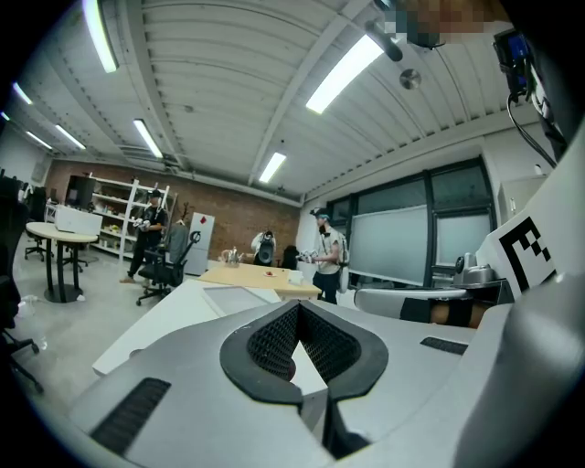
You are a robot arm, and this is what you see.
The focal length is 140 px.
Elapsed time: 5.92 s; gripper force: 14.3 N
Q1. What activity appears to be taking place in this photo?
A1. Several people appear to be standing and working around a room, though their exact task is not clear.

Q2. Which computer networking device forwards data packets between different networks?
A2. A router

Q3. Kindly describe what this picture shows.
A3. The picture is a wide-angle view past a grey and black gripper into a bright room with tables, chairs, shelves, a brick wall, large windows and several people.

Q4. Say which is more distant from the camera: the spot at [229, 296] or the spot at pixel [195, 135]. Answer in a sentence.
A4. Between the spot at [229, 296] and the spot at pixel [195, 135], the one lying at greater depth is the spot at pixel [195, 135].

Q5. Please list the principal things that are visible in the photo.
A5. The photo shows a gripper, tables, office chairs, shelves, windows, ceiling lights, a black-and-white marker and several people.

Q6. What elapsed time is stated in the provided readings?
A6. The stated elapsed time is 5.92 s.

